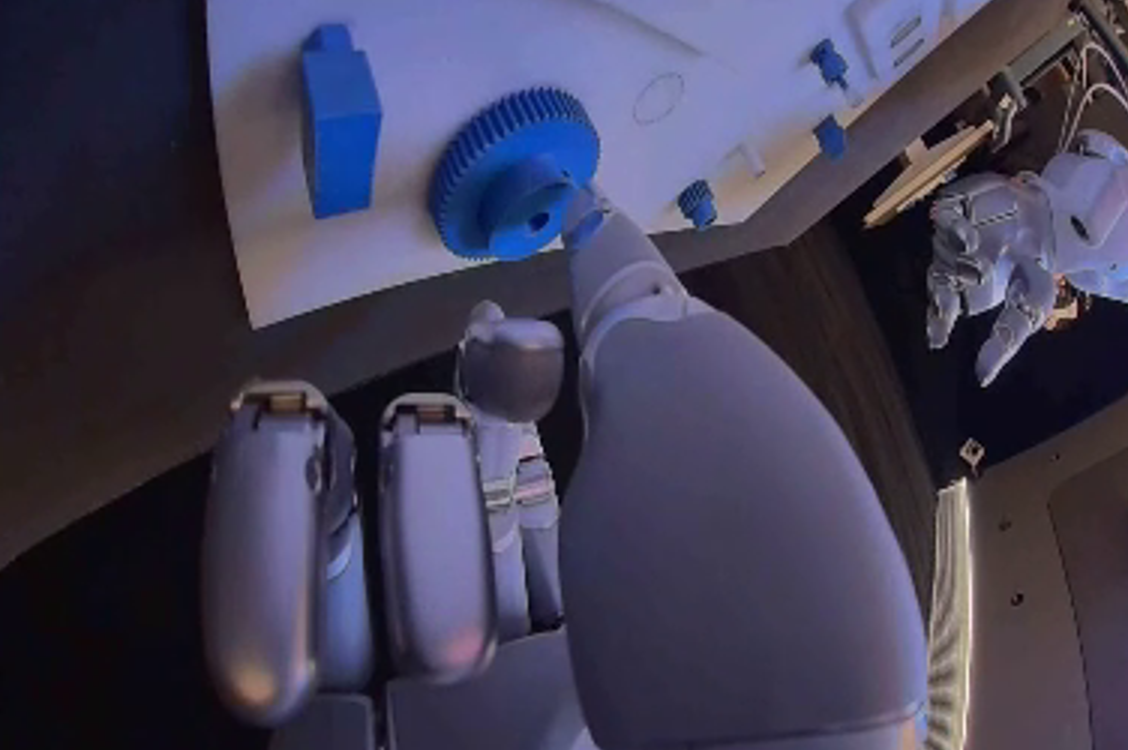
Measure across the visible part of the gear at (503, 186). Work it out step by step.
Actual size ≈ 5.4 cm
Endpoints: (462, 255), (562, 91)
Size in pixels = sqrt((562 - 462)^2 + (255 - 91)^2) = 192 px
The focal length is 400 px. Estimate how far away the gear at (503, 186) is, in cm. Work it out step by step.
Distance = focal length * actual size / size in pixels = 400 * 5.4 / 192 = 11.2 cm
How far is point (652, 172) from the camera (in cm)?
18.7
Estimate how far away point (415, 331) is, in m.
0.205
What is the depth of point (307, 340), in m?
0.150
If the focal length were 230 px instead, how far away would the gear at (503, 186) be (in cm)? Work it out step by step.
Distance = focal length * actual size / size in pixels = 230 * 5.4 / 192 = 6.5 cm
